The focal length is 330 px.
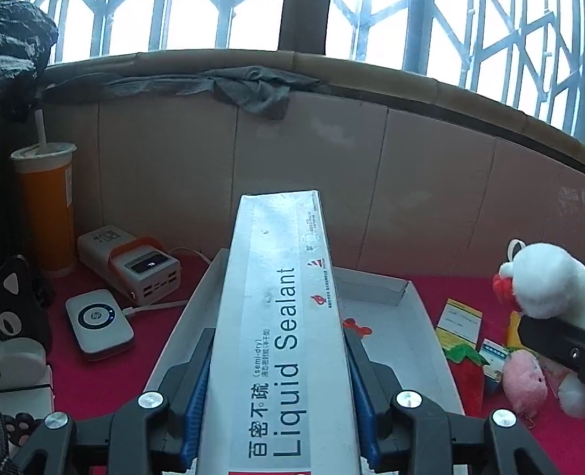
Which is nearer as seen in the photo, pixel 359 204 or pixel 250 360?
pixel 250 360

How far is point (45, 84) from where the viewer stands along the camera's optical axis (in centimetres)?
33.8

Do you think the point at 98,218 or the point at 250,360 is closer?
the point at 250,360

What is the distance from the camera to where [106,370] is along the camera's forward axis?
0.25 metres

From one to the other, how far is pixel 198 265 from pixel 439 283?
1.249 ft

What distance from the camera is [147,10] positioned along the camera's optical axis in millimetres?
494

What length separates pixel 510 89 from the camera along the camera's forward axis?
0.61 metres

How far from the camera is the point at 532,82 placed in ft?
2.02

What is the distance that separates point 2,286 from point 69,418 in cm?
21.0

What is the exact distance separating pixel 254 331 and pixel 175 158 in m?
0.37

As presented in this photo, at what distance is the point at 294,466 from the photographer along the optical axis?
6.6cm

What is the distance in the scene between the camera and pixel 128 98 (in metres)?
0.37

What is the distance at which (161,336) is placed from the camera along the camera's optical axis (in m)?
0.31

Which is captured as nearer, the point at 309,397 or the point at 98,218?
the point at 309,397

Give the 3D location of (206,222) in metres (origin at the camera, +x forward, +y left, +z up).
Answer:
(0.454, 0.122, 0.022)

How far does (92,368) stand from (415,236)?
469 mm

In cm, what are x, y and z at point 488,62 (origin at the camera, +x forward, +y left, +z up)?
(58.8, -46.1, 41.4)

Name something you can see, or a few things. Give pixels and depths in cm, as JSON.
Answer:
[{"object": "power bank", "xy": [144, 265], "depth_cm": 35.3}, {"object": "plush", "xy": [560, 281], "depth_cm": 9.7}, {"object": "orange cup", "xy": [48, 207], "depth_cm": 31.5}, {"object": "shallow white cardboard tray", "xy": [416, 319], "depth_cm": 36.6}, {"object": "cardboard wall", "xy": [443, 191], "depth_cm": 46.4}]
